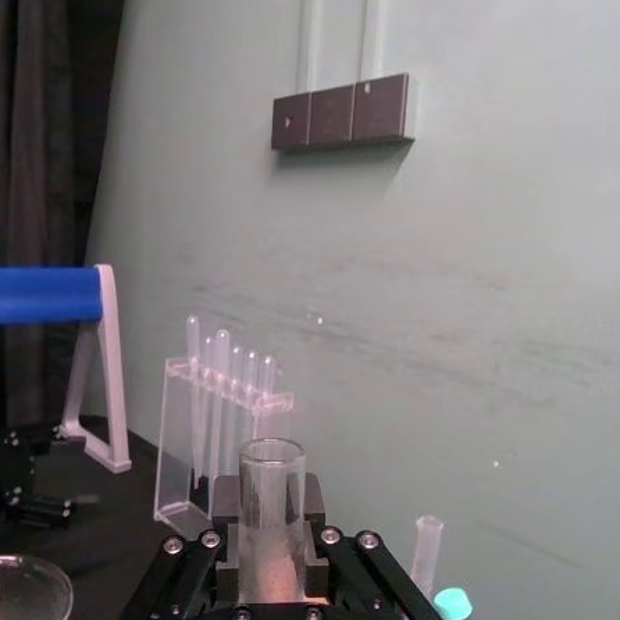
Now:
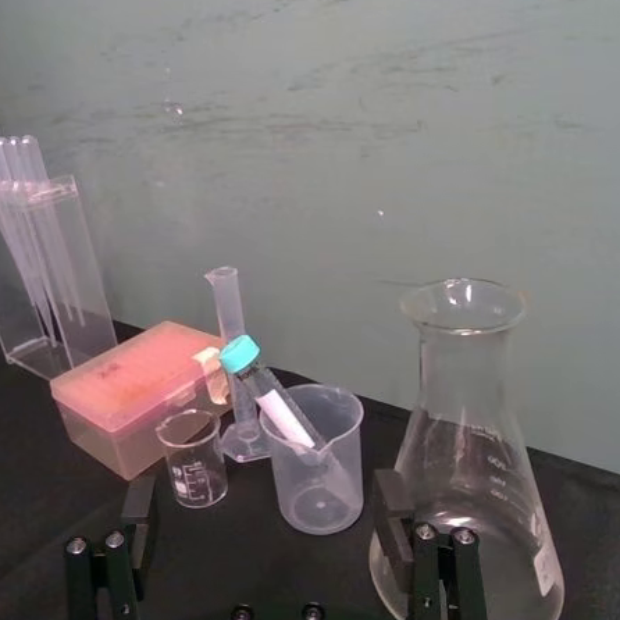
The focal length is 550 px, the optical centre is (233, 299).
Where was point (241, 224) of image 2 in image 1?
[352, 430]
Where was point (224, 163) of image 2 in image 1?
[351, 375]
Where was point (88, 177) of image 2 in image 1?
hidden
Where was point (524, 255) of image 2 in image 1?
out of view
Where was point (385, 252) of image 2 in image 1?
[493, 499]
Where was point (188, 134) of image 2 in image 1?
[322, 340]
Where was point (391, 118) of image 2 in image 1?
[523, 389]
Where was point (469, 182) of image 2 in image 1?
[589, 464]
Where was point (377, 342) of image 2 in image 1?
[467, 581]
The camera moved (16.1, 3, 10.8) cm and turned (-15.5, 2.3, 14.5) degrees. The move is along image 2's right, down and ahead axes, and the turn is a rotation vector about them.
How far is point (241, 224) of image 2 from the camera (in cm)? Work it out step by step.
Same point in image 1: (352, 430)
Lens distortion: small
Without the rotation = (352, 430) rotated by (15.5, -2.3, -14.5) degrees = (337, 250)
Parallax in x = 337 - 241 = 96 px
Pixels from centre = 337 - 233 = 104 px
Depth = (focal length * move right - pixels from centre * move ahead) / parallax = (550 * 16.1 - 104 * 10.8) / 96 = (8855 - 1123.2) / 96 = 7731.8 / 96 = 80.5 cm
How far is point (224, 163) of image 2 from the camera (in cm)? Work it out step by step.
Same point in image 1: (351, 375)
Lens distortion: small
Without the rotation = (351, 375) rotated by (15.5, -2.3, -14.5) degrees = (325, 198)
Parallax in x = 325 - 224 = 101 px
Pixels from centre = 325 - 233 = 92 px
Depth = (focal length * move right - pixels from centre * move ahead) / parallax = (550 * 16.1 - 92 * 10.8) / 101 = (8855 - 993.6) / 101 = 7861.4 / 101 = 77.8 cm
